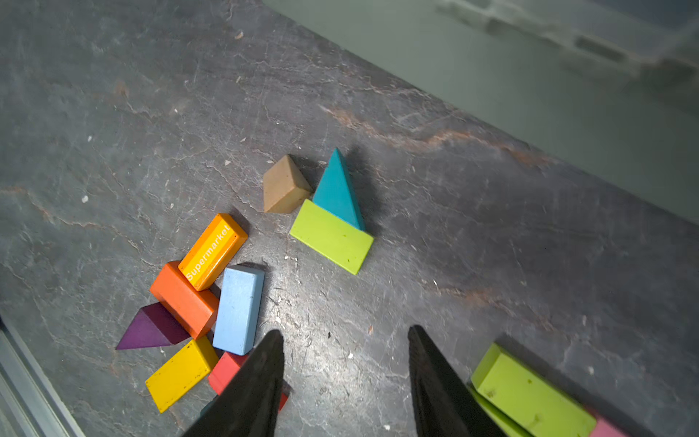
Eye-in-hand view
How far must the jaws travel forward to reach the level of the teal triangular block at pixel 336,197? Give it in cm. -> 9.4 centimetres.
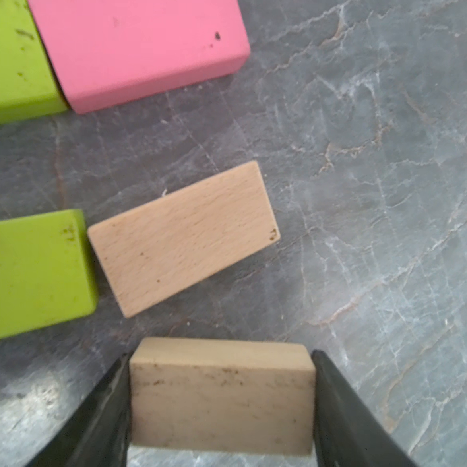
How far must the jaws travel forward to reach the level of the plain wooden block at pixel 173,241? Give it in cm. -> 1.3 centimetres.
